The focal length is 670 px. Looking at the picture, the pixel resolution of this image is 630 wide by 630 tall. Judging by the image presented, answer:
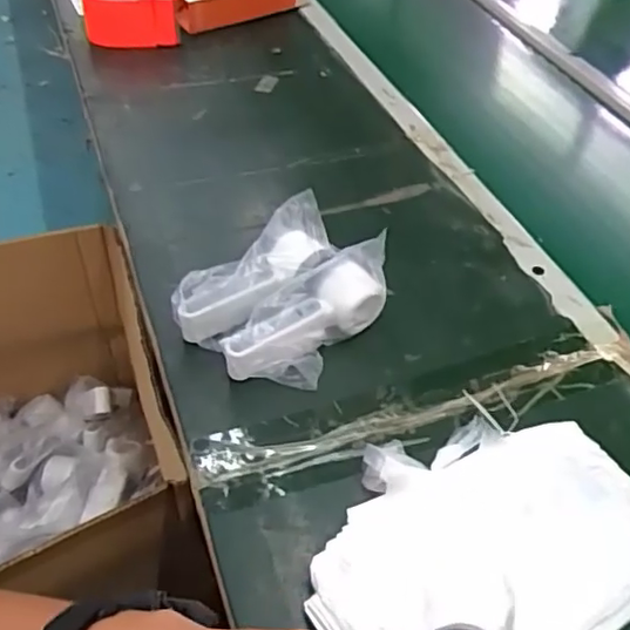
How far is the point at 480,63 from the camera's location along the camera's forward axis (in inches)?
64.24

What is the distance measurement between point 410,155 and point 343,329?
34.8 cm

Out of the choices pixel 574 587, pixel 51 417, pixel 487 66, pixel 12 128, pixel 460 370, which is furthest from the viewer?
pixel 12 128

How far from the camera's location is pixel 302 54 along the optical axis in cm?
108.1

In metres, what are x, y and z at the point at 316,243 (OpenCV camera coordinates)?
(0.001, -0.071, 0.662)

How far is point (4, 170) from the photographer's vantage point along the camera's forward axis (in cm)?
199.7

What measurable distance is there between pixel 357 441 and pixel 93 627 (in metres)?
0.275

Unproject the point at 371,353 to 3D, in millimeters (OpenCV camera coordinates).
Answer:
(55, 38, 648)

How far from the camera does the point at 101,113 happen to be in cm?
91.3

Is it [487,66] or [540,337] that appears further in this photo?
[487,66]

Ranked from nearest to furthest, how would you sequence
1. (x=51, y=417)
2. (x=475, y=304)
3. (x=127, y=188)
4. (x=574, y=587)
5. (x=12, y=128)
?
(x=574, y=587), (x=475, y=304), (x=127, y=188), (x=51, y=417), (x=12, y=128)

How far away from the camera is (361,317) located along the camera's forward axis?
63.5 cm

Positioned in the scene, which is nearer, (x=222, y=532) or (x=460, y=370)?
(x=222, y=532)

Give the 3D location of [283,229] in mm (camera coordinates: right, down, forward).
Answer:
(-31, -84, 654)

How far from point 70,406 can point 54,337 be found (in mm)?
112

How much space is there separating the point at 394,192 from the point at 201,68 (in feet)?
1.310

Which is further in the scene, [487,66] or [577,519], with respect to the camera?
[487,66]

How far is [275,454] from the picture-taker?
1.841 ft

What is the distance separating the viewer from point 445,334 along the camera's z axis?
0.666 meters

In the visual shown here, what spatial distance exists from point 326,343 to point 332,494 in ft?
0.534

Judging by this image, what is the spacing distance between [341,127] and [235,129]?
0.147 m

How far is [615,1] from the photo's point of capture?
1.443 m

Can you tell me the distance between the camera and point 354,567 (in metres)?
0.465
